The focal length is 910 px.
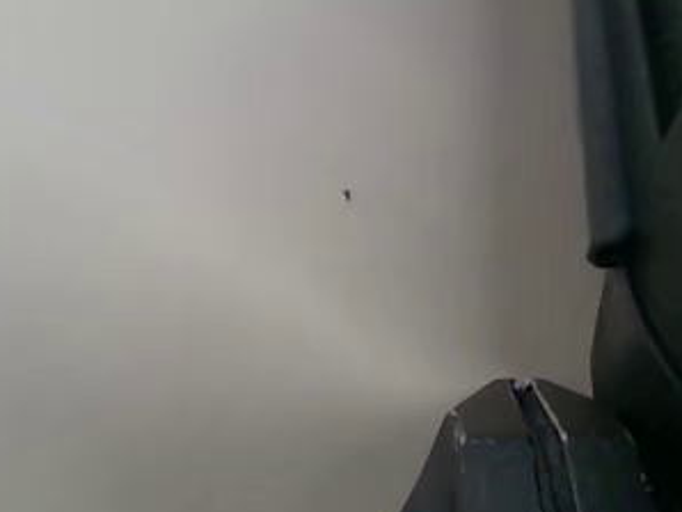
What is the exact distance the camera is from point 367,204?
0.117 m

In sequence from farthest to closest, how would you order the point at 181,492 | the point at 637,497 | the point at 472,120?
the point at 472,120, the point at 181,492, the point at 637,497

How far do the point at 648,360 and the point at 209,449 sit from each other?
0.166 feet

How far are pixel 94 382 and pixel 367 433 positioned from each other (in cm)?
3.1

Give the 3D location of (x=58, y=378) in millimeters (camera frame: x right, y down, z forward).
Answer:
(-32, 14, 106)

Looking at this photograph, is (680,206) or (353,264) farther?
(353,264)

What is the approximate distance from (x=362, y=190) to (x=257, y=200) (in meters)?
0.013

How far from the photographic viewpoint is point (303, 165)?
0.396 ft

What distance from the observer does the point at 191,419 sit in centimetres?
10.3

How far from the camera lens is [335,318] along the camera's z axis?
0.359ft

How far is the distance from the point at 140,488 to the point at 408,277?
0.040 m

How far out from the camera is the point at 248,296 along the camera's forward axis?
0.111m

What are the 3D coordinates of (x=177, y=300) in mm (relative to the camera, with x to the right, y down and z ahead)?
(-19, 6, 111)

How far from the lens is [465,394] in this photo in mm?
104

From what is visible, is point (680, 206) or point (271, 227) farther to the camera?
point (271, 227)

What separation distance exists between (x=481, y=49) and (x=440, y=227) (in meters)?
0.030

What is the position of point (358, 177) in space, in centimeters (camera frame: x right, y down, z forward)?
(0.2, -1.0, 11.9)

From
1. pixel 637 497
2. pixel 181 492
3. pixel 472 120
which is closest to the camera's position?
pixel 637 497

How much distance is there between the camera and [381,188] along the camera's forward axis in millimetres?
118

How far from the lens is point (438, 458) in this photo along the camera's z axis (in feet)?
0.238

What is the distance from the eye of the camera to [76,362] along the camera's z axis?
10.7 cm

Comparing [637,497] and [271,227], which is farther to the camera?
[271,227]
